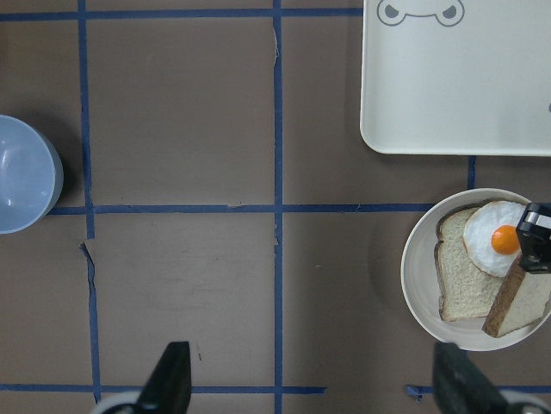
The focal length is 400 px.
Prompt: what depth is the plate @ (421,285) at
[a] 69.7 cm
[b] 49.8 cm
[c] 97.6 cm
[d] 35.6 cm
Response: [b] 49.8 cm

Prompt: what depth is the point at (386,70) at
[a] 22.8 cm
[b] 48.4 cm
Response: [b] 48.4 cm

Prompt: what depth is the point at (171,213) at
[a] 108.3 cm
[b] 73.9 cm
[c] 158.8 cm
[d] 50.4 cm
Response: [d] 50.4 cm

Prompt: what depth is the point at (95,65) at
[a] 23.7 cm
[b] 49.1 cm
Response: [b] 49.1 cm

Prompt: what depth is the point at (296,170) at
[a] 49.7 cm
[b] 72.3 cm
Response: [a] 49.7 cm

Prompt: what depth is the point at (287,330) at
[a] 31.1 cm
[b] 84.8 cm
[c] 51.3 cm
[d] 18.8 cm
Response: [c] 51.3 cm

